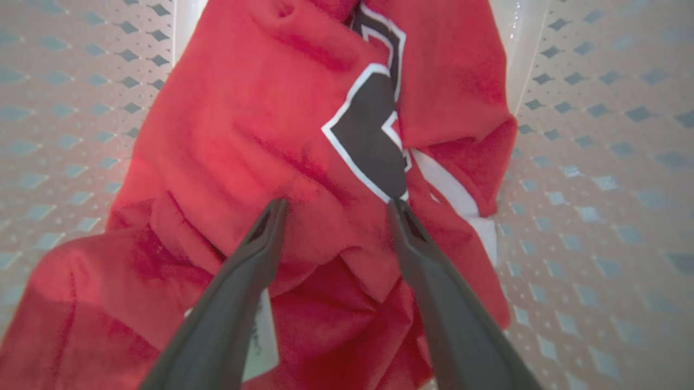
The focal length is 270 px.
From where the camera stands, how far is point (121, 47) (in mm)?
125

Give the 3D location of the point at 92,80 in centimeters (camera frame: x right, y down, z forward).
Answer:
(-11.7, -4.8, 11.6)

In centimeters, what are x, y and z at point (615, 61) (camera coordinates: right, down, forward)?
(8.7, -4.1, 8.2)

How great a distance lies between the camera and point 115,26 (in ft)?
0.392

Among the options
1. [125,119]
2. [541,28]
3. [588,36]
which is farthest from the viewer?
[125,119]

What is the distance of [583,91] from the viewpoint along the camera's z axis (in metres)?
0.094

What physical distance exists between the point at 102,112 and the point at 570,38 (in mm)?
207

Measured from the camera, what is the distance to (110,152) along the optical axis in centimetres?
12.9

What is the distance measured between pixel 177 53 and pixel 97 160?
7.3cm

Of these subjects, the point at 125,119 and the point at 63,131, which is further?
the point at 125,119

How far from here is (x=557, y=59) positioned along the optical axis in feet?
0.344

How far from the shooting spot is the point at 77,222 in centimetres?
11.6

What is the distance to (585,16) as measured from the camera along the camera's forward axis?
94 millimetres

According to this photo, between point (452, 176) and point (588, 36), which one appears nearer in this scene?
point (588, 36)

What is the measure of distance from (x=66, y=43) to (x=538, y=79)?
20.1 cm

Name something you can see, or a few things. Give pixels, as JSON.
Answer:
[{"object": "red clothing", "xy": [233, 124]}, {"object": "black-and-white lettering", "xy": [372, 129]}]

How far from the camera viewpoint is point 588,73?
9.2cm

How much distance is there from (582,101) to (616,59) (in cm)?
1.6
